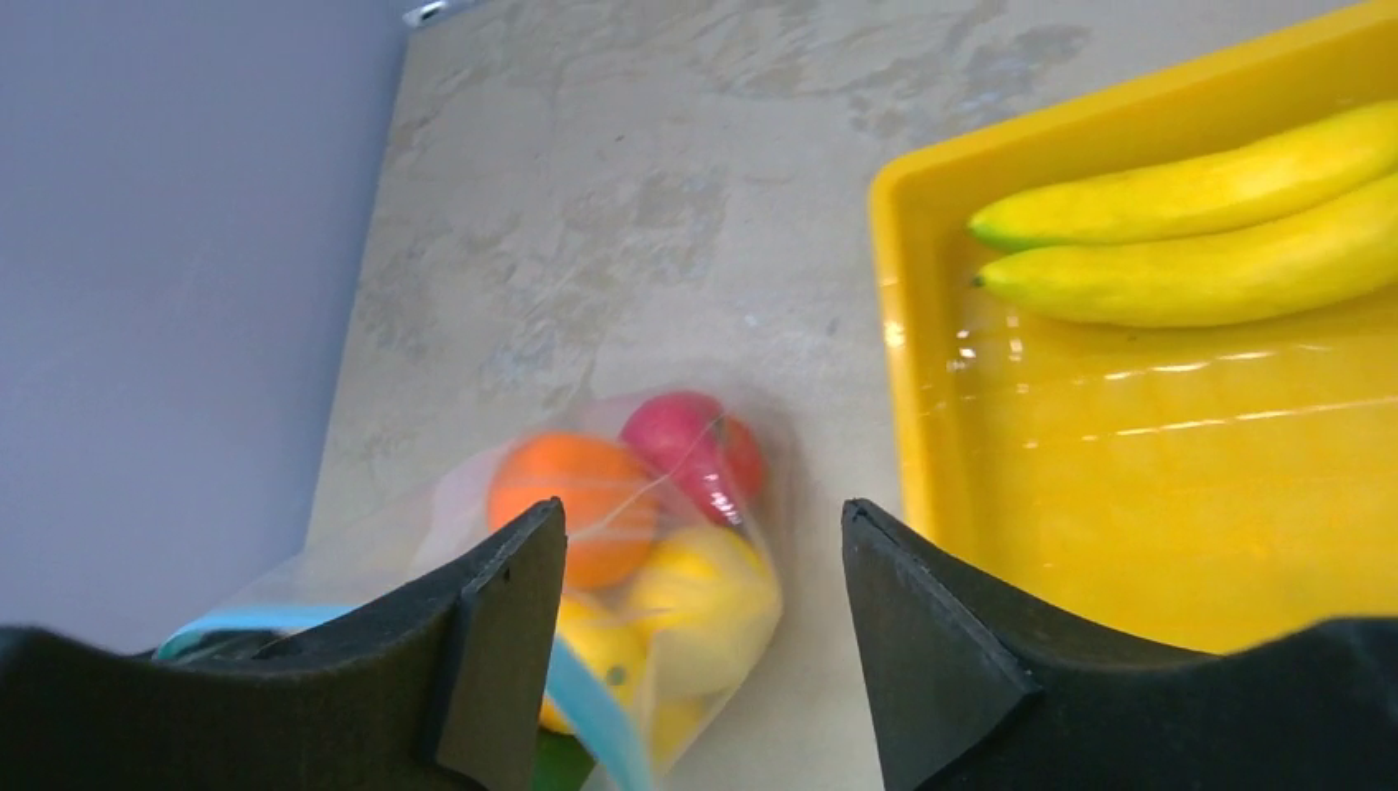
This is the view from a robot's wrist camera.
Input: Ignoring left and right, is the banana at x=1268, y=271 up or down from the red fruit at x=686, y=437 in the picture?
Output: up
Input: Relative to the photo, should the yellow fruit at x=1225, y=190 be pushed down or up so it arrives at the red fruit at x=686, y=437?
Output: down
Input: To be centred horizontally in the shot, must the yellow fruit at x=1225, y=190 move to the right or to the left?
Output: left
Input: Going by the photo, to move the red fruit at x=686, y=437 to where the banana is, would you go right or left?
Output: right
